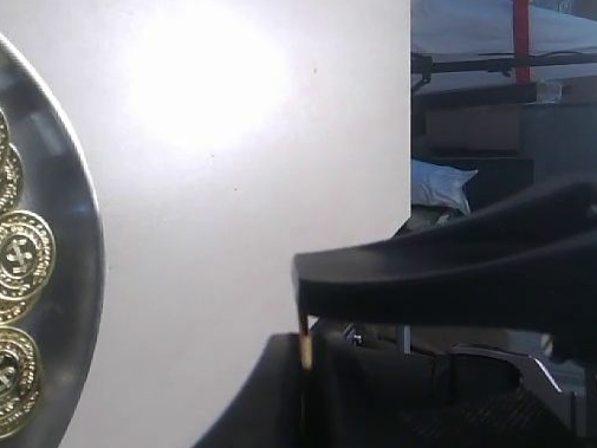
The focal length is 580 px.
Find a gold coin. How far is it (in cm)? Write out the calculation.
Location: (15, 259)
Opposite edges: (15, 210), (15, 300)
Size in the image = 300 - 210 = 90 px
Actual size ~ 3.4 cm
Depth = focal length * actual size / size in the image = 580 * 3.4 / 90 = 21.9 cm
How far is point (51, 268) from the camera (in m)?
0.23
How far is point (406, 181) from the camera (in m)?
0.82
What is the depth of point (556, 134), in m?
2.15
